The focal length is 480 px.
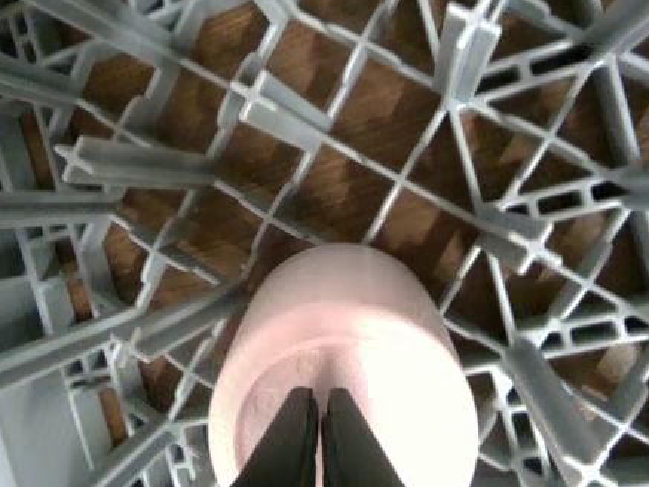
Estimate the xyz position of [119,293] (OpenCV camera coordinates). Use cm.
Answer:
(-9.9, 2.4, 23.1)

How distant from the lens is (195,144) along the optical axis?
21.1cm

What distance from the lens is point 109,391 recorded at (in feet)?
0.767

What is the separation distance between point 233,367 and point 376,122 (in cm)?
12.7

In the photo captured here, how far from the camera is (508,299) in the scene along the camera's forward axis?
0.186 meters

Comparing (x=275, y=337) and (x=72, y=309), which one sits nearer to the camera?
(x=275, y=337)

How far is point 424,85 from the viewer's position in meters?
0.187

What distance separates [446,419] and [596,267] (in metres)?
0.108

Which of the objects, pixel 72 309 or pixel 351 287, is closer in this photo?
pixel 351 287

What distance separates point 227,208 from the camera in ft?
0.692

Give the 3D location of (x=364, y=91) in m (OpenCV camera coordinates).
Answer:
(0.016, -0.061, 0.192)

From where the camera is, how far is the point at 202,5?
195mm

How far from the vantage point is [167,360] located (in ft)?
0.743

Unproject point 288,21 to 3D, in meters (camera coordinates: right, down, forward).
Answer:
(-0.015, -0.090, 0.194)

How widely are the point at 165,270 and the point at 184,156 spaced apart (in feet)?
0.204

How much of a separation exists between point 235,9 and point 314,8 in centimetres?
3.3

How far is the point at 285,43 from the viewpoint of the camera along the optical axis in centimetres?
19.6

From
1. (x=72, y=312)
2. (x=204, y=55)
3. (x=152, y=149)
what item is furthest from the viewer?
(x=72, y=312)

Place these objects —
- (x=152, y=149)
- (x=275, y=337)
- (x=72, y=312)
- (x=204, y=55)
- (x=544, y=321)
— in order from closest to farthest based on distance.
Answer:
(x=275, y=337), (x=152, y=149), (x=544, y=321), (x=204, y=55), (x=72, y=312)

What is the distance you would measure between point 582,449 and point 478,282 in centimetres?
8.5

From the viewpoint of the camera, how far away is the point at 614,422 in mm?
174

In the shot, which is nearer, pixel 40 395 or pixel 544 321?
pixel 544 321
